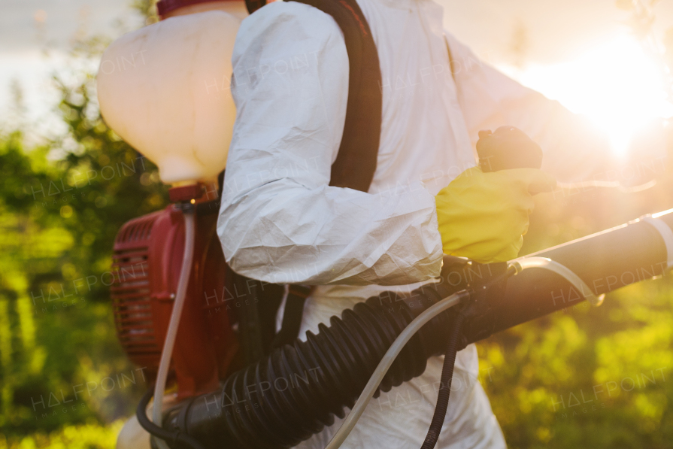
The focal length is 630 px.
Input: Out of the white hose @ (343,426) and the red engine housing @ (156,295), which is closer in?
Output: The white hose
